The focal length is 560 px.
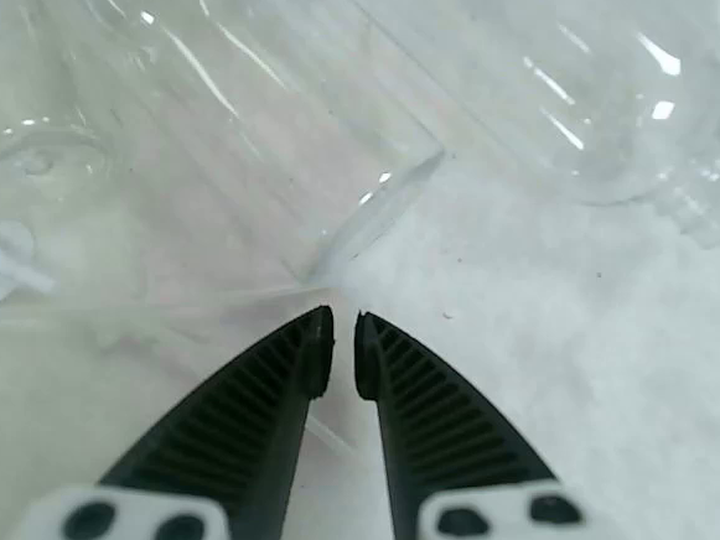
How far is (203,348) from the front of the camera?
15.7cm

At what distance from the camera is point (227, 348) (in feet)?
0.514

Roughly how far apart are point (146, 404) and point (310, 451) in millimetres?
48

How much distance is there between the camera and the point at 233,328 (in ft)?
0.518

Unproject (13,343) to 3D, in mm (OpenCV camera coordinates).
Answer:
(-98, 21, 161)

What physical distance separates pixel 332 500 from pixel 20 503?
8.6 centimetres

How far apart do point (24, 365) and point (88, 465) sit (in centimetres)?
3.4

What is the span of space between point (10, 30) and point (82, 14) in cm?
2.2

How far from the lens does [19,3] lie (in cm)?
17.1

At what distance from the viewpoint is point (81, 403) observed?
0.516ft

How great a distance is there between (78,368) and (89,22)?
10.5 centimetres

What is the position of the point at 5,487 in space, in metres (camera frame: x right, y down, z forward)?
(-0.097, 0.060, 0.155)

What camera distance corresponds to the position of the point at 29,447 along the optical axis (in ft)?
0.513

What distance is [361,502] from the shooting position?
145mm

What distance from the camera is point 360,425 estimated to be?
14.7 centimetres

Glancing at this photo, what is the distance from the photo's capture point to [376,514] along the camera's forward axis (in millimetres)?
143

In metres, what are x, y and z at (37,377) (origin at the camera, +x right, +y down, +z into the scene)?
(-0.090, 0.030, 0.159)
